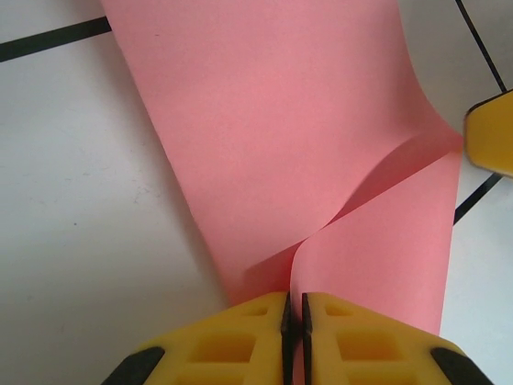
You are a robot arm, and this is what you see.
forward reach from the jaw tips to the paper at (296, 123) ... 3 cm
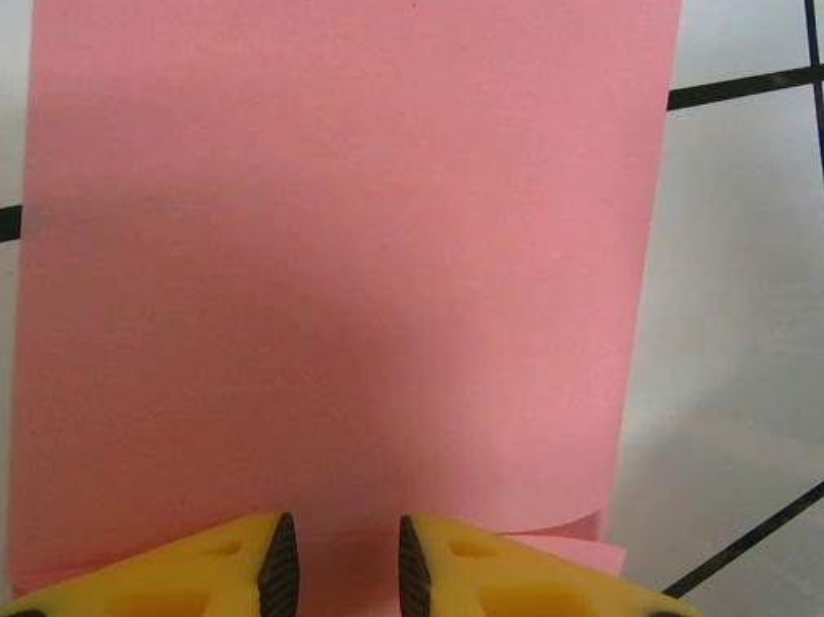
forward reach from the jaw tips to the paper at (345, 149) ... 3 cm
